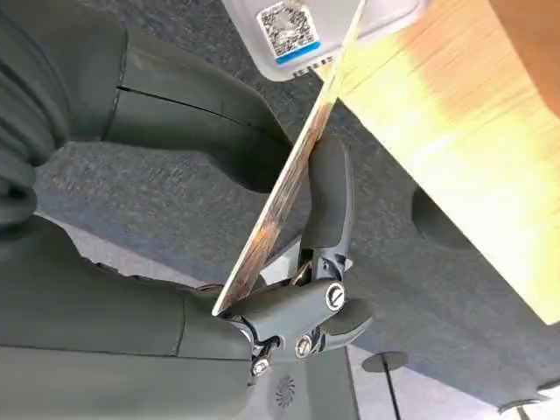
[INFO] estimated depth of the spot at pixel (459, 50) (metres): 0.21
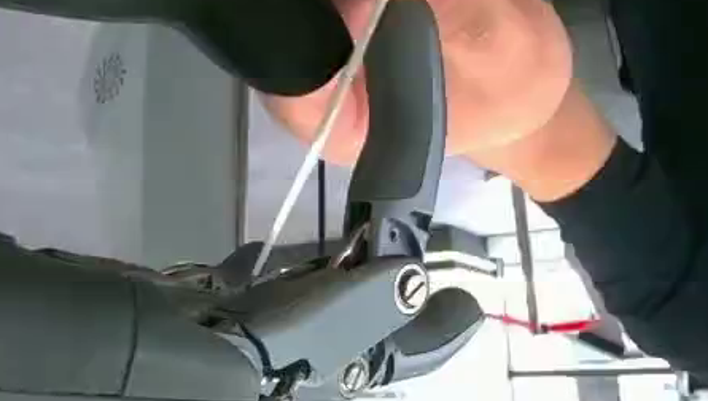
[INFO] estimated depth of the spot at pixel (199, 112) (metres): 1.26
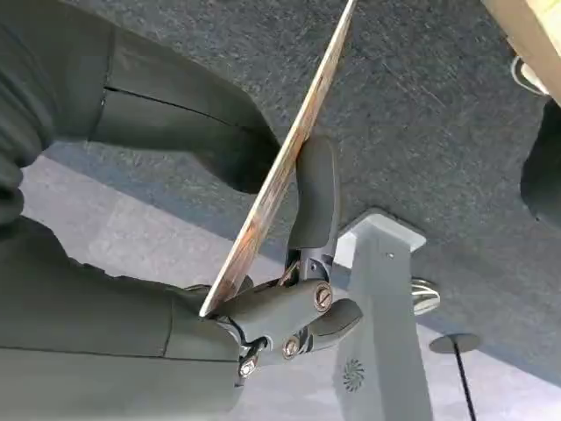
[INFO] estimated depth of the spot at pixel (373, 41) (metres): 0.89
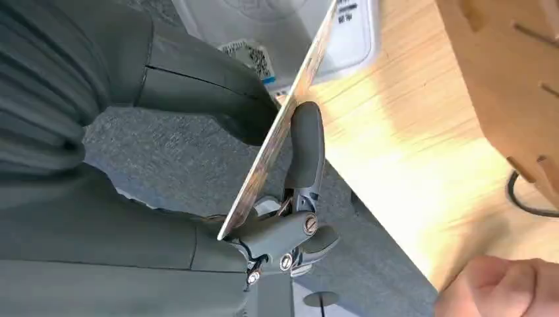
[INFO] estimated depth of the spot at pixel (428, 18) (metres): 0.15
